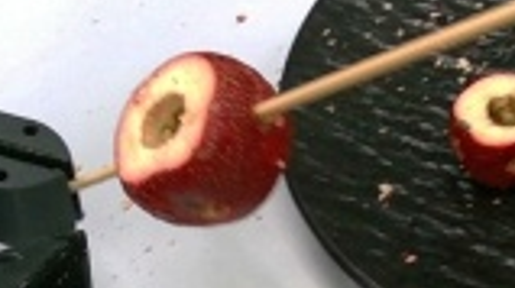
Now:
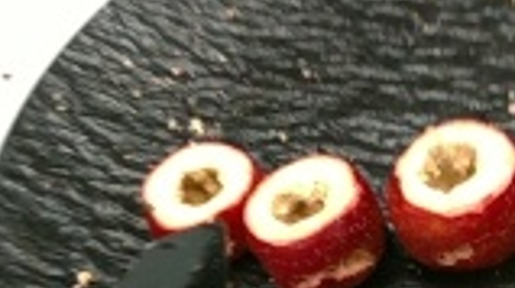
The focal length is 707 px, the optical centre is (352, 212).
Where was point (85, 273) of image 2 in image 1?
[386, 185]
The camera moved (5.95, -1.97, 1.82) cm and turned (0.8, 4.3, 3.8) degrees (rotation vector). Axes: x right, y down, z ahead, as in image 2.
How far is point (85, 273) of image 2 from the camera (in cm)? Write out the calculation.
Match in image 1: (386, 185)
Lens distortion: small
Corrected for the turn = (386, 185) rotated by (-0.8, -4.3, -3.8) degrees = (331, 194)
Shift in x = 331 - 85 = 246 px
Pixels from centre = 331 - 352 = -21 px
Depth = (focal length * move right - pixels from centre * move ahead) / shift = (707 * 5.95 - (-21) * 1.82) / 246 = (4206.65 - (-38.22)) / 246 = 4244.87 / 246 = 17.3 cm
